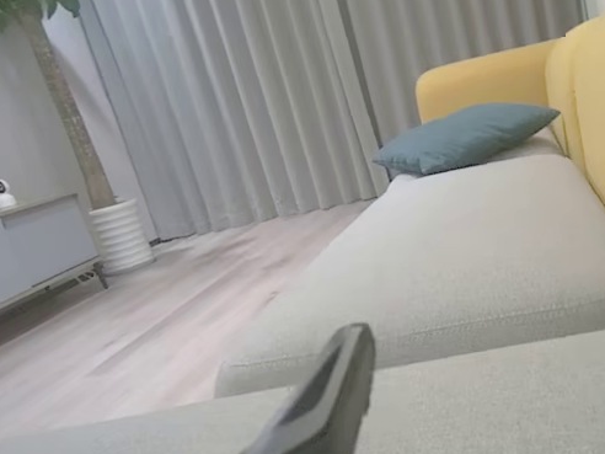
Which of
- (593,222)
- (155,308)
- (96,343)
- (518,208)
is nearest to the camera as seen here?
(593,222)

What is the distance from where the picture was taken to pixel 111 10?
4320mm

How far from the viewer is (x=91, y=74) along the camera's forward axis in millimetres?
4428

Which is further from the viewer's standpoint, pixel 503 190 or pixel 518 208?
pixel 503 190

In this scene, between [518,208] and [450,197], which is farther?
[450,197]

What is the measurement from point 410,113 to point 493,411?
359.4cm

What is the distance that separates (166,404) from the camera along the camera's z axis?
1638 millimetres

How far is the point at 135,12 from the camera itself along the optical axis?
4.273 metres

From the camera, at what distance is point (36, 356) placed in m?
2.522

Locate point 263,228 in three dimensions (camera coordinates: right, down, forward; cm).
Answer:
(-22.1, 1.4, 402.9)

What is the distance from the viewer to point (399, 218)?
1195mm

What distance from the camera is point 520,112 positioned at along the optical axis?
1797 millimetres

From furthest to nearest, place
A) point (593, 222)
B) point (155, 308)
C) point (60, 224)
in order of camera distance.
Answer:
point (60, 224) > point (155, 308) > point (593, 222)

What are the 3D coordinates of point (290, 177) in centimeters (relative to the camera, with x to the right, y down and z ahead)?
(-5.8, -31.4, 418.5)

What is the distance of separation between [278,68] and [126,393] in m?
2.670

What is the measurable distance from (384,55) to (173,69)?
1.334 meters

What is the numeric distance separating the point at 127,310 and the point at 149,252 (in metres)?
1.026

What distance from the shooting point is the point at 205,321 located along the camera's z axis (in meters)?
2.277

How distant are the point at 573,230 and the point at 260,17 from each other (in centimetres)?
347.1

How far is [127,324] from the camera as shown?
2569mm

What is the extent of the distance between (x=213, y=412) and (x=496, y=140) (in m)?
1.409

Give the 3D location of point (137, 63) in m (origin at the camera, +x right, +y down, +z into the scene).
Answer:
(-0.973, -1.002, 4.348)

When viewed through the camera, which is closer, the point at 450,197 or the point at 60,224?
the point at 450,197
